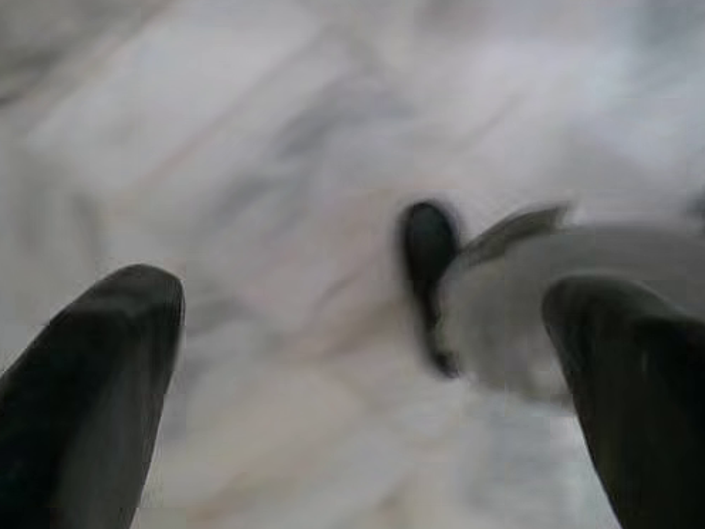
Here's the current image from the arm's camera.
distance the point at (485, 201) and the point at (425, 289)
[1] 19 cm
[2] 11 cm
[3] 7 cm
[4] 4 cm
[2]
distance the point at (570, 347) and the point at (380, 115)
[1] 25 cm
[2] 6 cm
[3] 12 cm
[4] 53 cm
[4]
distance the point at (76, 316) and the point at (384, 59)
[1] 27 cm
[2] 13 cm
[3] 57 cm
[3]
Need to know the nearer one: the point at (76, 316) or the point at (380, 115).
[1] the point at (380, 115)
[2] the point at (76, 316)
[2]
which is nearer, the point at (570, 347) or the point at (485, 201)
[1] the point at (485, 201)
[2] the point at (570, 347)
[2]
